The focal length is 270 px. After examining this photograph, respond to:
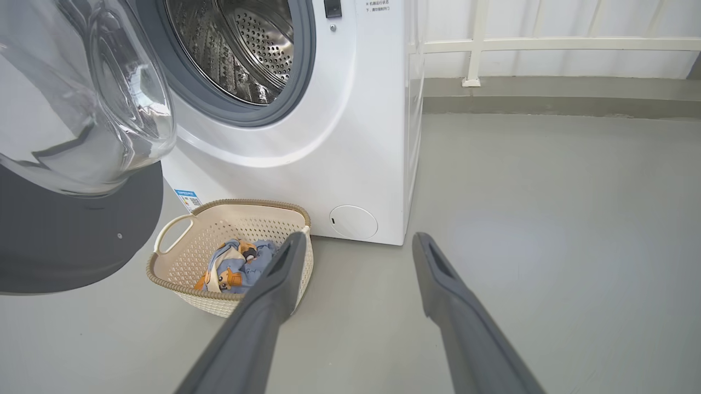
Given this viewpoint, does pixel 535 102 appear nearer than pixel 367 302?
No

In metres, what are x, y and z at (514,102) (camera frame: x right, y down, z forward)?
(0.604, -0.344, 0.977)

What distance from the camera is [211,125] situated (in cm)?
51.5

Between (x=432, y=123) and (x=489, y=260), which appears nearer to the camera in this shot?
(x=489, y=260)

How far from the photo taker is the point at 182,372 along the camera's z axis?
0.44 m

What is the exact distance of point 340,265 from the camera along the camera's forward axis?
22.68 inches

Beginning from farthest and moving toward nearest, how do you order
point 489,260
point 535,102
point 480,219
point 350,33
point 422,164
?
point 535,102, point 422,164, point 480,219, point 489,260, point 350,33

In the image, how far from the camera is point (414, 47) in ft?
1.26

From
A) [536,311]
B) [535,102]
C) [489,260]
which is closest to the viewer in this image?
[536,311]

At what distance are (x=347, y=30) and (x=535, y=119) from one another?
929 millimetres

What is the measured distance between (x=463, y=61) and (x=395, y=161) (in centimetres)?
85.2

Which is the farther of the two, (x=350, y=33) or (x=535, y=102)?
(x=535, y=102)

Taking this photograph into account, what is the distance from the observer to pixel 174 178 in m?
0.63

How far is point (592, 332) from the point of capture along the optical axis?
0.41m

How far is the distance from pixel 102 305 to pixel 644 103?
165.9 cm

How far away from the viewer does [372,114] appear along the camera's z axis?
1.278ft

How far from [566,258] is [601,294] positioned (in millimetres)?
82

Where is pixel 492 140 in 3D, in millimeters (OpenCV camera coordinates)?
(474, -184, 893)

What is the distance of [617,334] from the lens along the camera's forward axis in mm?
400

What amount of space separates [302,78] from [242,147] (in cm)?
20.3

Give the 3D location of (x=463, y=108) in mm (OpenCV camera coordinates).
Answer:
(438, -335, 1030)

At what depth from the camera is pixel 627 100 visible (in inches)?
34.23

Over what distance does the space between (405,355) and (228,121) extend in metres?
0.50
